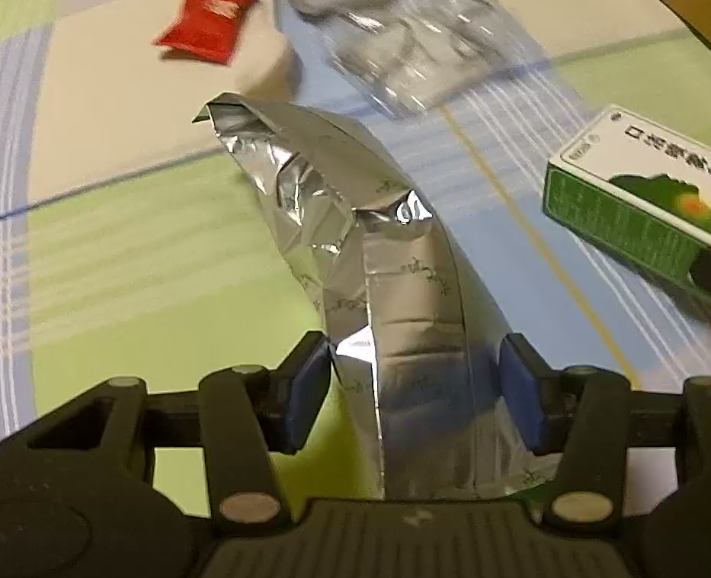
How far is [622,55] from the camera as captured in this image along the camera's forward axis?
0.965 feet

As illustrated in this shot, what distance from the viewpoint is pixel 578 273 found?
222mm

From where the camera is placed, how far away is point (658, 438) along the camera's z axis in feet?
0.304

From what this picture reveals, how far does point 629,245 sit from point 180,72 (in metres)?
0.248

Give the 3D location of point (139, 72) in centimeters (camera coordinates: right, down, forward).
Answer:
(-12.7, -12.0, 29.5)

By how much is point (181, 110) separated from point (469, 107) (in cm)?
14.9

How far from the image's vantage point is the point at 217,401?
95 mm

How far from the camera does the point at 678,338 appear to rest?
20.3 centimetres

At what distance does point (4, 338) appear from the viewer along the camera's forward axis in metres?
0.215

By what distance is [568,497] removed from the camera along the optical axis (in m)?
0.065

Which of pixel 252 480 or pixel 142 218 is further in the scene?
pixel 142 218

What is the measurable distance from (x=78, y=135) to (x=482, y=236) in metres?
0.214

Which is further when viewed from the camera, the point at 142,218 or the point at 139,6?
the point at 139,6

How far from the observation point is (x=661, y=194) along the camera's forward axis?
191mm

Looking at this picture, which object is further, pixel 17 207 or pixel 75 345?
pixel 17 207

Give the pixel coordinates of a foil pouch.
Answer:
(353, 210)

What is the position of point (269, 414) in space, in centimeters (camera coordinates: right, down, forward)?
(-1.6, 2.4, 10.6)

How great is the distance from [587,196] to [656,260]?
0.038 metres
